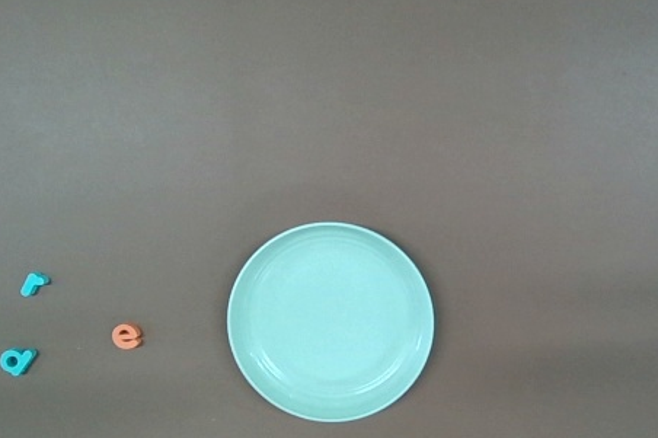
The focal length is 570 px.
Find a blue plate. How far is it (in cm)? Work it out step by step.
Pixel: (331, 307)
Endpoints: (227, 322), (433, 322)
Size in the image = 433 - 227 = 206 px
Physical size: about 19.8 cm
Depth = focal length * physical size / size in the image = 570 * 19.8 / 206 = 54.8 cm
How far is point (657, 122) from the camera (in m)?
0.540
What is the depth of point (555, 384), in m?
0.579
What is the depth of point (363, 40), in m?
0.523
